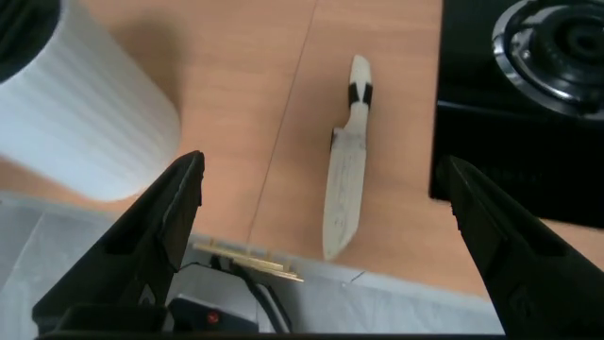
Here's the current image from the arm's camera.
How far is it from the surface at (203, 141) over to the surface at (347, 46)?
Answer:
approx. 23.8 cm
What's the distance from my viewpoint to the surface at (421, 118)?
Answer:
approx. 38.0 cm
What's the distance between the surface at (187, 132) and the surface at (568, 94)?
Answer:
approx. 48.0 cm
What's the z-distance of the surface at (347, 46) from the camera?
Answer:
approx. 43.5 cm
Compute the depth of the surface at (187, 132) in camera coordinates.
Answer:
approx. 41.0 cm
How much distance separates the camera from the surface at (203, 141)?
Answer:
approx. 39.7 cm
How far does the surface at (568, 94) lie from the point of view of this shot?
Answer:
approx. 37.3 cm
